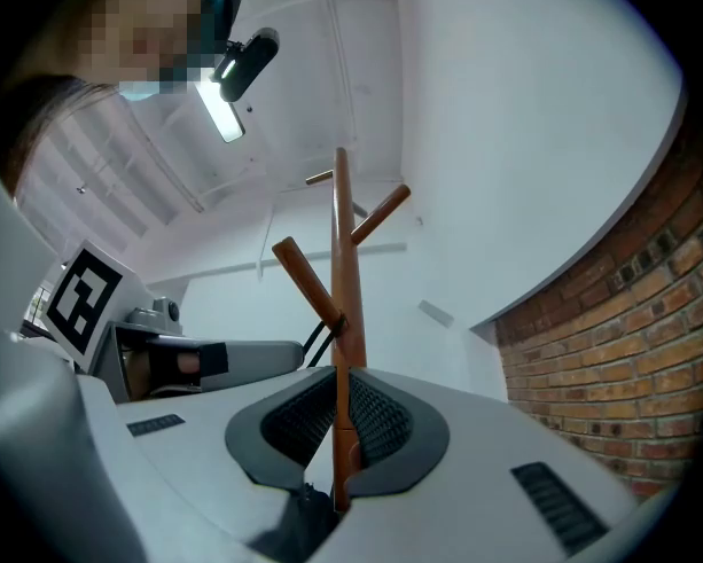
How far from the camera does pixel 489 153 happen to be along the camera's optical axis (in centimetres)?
47.7

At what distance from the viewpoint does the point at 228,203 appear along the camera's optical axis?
194.9 cm

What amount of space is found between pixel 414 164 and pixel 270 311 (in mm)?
1649

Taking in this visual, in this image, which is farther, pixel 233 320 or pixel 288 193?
pixel 288 193

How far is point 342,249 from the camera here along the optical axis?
0.173 m

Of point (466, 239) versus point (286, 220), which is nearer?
point (466, 239)

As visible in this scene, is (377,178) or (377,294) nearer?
(377,294)

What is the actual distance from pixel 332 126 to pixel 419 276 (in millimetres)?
1659

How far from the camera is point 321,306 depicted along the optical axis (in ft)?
0.429

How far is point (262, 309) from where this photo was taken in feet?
3.882

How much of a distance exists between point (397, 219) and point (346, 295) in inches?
54.94

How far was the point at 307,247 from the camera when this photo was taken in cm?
137.6

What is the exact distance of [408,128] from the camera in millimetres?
1177

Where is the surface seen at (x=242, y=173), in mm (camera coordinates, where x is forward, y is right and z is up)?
(1754, -1367, 1358)

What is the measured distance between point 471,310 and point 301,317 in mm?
1000

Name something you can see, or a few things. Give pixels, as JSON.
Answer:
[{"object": "thin black strap", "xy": [317, 342]}]

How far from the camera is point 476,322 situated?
2.387ft

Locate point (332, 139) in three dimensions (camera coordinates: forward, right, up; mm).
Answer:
(1492, -195, 1473)
